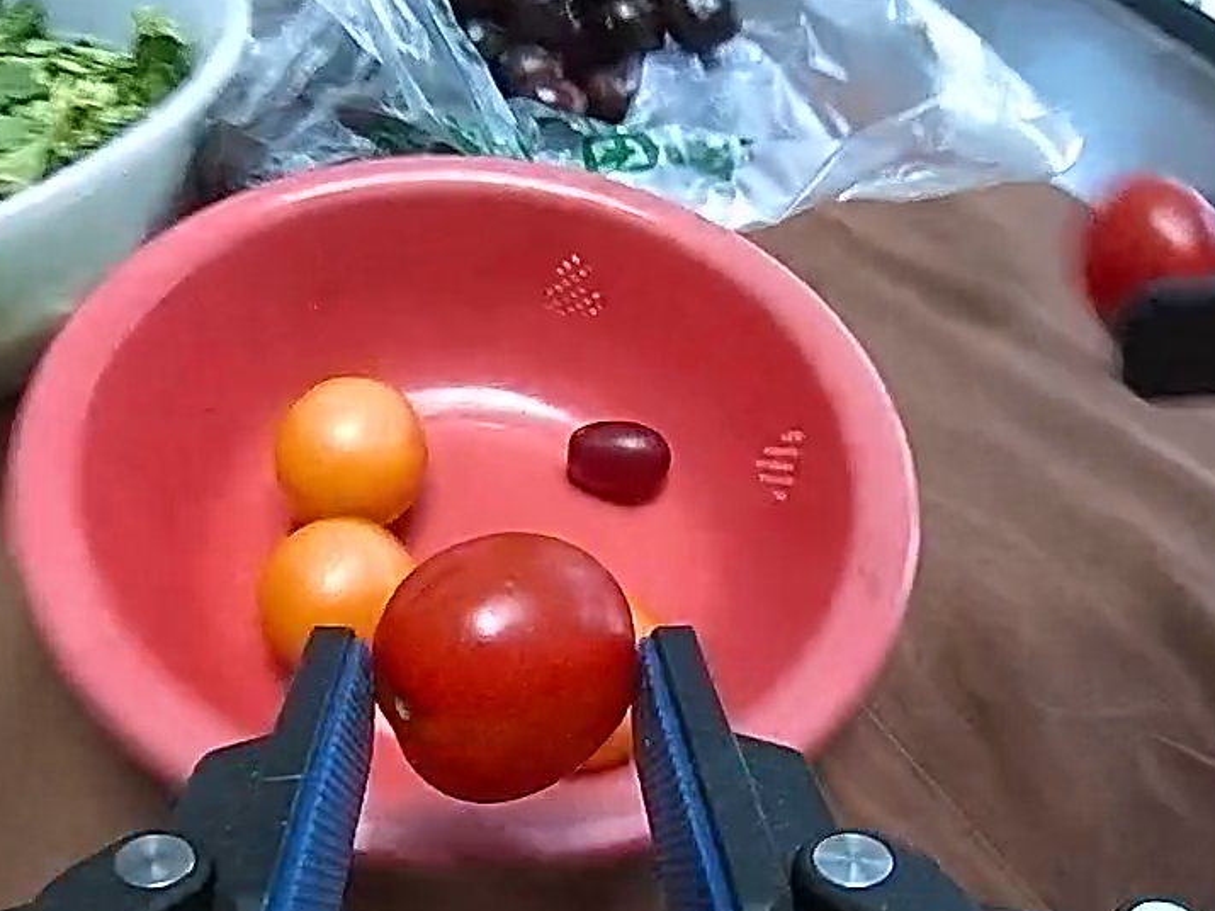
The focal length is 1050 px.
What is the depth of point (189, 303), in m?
0.255
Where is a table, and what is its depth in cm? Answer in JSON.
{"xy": [1129, 582], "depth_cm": 27.2}
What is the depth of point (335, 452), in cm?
24.5
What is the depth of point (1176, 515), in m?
0.292
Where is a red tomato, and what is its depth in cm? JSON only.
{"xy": [503, 667], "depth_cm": 11.2}
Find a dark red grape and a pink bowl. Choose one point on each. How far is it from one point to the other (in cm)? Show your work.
Dark red grape: pixel (619, 458), depth: about 27.5 cm
Pink bowl: pixel (228, 325), depth: about 26.5 cm
Offset across the image: about 10.7 cm
Depth offset = 27.5 - 26.5 = 1.0 cm
Total distance = sqrt(offset across the image^2 + depth offset^2) = sqrt(10.7^2 + 1.0^2) = 10.7 cm
